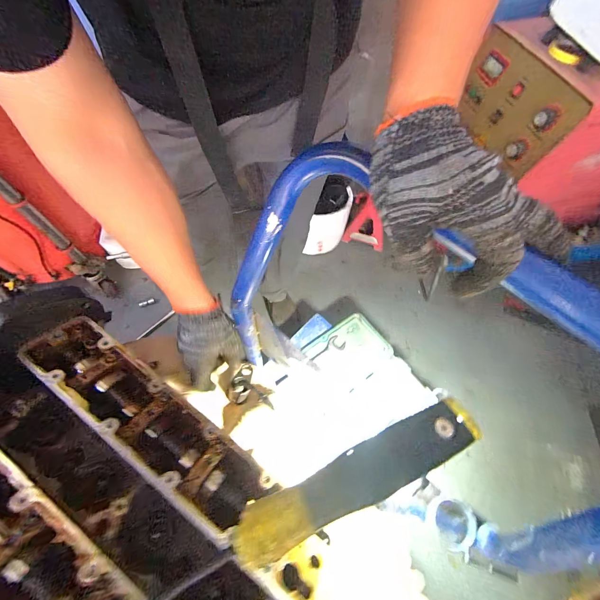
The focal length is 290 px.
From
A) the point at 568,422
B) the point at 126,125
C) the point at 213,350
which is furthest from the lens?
the point at 568,422

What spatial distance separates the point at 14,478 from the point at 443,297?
1267 millimetres

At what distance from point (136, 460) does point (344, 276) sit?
39.58 inches

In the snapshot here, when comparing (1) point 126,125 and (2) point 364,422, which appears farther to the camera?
(2) point 364,422

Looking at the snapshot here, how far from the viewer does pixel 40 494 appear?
280 millimetres

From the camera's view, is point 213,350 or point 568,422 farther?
point 568,422

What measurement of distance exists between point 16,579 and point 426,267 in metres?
1.280

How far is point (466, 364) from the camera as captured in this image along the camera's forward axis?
1096 mm

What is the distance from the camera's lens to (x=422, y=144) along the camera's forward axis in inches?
7.56

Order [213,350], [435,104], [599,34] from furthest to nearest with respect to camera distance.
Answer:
[599,34] > [213,350] > [435,104]

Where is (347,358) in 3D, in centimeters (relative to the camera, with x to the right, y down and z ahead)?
(14.4, 17.7, 88.0)

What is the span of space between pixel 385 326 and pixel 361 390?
37.1 centimetres

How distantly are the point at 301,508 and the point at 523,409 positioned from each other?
4.028 feet

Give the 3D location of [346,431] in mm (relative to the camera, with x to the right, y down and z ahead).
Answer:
(126, 355, 782)

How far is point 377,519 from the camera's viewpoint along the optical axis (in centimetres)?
59.3

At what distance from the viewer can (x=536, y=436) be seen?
1060 millimetres

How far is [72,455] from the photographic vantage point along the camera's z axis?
1.247ft

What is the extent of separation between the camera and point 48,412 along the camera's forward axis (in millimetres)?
370

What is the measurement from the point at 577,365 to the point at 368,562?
1.153m

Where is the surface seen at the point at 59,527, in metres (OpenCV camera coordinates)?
(-0.223, 0.211, 0.270)

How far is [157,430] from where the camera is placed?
0.352 meters

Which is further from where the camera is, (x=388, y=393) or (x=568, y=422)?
(x=568, y=422)

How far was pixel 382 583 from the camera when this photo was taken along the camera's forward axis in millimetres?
515
